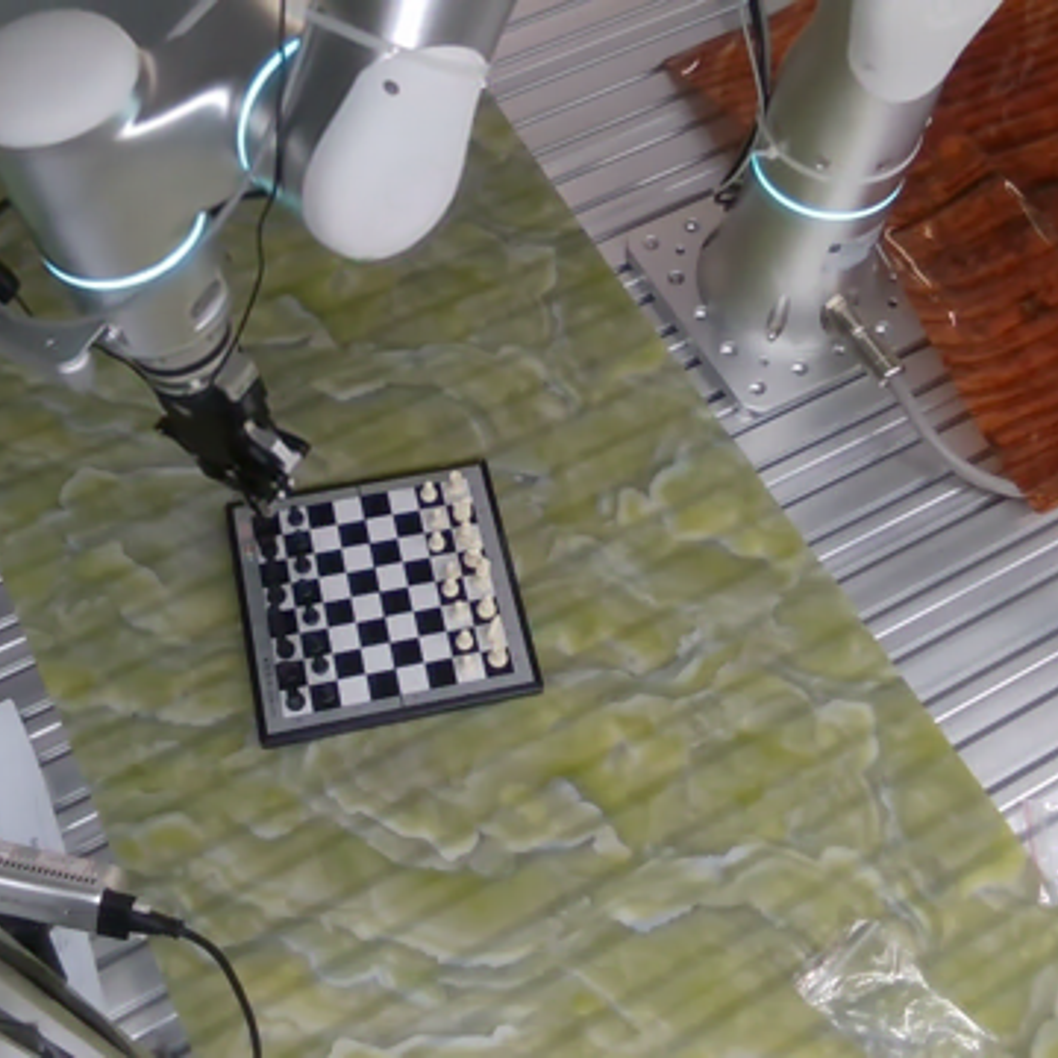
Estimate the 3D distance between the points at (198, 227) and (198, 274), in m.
0.029
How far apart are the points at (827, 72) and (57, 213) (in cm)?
55.4
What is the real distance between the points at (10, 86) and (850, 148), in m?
0.619
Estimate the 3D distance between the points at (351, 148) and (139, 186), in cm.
13.1
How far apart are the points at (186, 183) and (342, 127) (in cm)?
14.1
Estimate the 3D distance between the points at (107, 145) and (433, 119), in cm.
17.0
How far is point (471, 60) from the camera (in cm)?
68.9
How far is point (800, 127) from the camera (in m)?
1.023
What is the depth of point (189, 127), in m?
0.718
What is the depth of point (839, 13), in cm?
92.4
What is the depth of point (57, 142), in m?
0.690
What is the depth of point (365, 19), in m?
0.668
